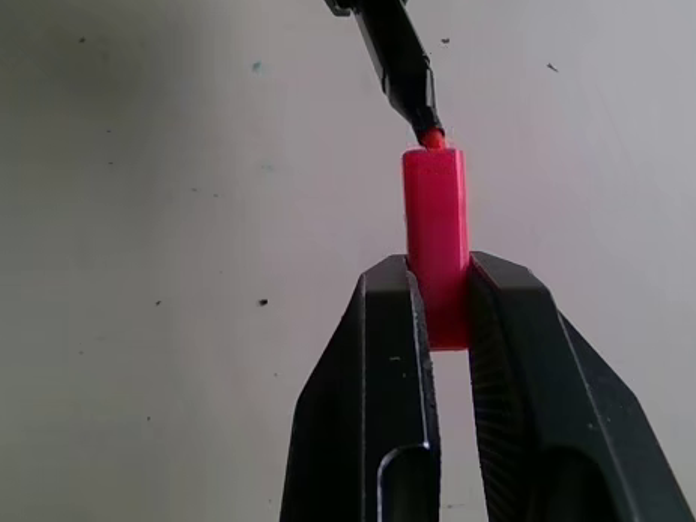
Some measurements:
Camera-wise, point (596, 388) or point (433, 161), which is closer? Format: JSON
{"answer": "point (596, 388)"}
Depth check: which is nearer the camera, point (417, 92) or point (387, 337)? Format: JSON
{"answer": "point (387, 337)"}
Point (457, 166) is less than 9 inches from camera, true? Format: JSON
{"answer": true}
